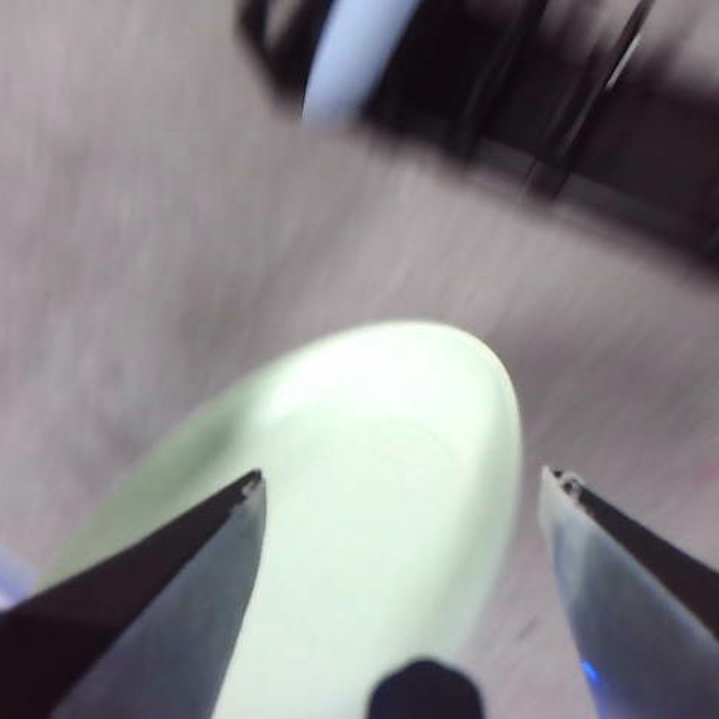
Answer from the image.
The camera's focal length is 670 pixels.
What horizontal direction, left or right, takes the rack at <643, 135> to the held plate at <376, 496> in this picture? left
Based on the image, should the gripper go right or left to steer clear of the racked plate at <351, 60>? right
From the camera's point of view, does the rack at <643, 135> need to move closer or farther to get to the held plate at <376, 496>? closer
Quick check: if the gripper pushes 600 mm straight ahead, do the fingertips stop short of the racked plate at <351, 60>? no
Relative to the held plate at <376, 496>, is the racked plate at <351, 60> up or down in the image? up
